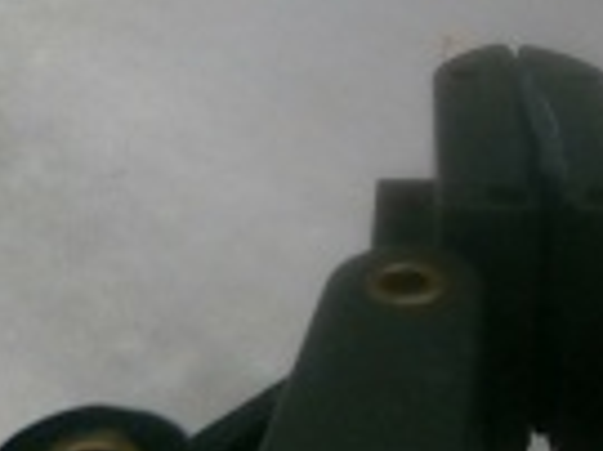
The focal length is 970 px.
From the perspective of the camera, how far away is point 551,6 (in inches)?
7.24

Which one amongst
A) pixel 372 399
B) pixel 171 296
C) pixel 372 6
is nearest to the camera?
pixel 372 399

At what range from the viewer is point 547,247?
7.8cm

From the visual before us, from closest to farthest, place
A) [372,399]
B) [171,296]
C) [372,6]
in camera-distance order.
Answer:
[372,399]
[171,296]
[372,6]

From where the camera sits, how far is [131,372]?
0.145 metres

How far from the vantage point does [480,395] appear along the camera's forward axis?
6.5 centimetres

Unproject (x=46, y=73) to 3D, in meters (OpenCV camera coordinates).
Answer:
(-0.047, -0.029, 0.186)

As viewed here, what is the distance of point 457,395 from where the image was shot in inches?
2.45

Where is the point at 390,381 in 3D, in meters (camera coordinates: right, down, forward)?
(0.006, 0.010, 0.064)

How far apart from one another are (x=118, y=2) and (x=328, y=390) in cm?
14.9

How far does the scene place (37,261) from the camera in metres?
0.160

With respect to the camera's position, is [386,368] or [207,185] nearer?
[386,368]

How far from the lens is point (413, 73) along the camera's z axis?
177 mm

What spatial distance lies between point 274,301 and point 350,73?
50mm

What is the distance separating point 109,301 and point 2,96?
0.173 feet

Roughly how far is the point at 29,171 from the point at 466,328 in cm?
11.9

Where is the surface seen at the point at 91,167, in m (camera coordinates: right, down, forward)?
(-0.035, -0.010, 0.170)

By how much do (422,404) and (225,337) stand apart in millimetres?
87

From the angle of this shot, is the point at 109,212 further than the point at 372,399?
Yes

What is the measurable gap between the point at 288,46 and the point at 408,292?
11.6 centimetres

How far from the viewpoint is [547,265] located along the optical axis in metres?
0.078

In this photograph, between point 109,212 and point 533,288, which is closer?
point 533,288

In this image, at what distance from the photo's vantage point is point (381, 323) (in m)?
0.070
